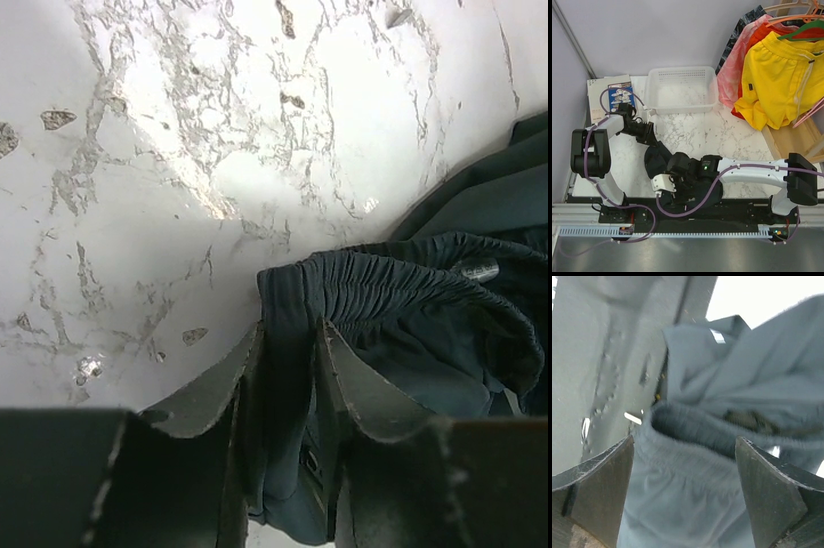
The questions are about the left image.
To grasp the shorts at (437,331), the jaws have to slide right.
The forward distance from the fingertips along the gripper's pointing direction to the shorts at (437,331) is 5.0cm.
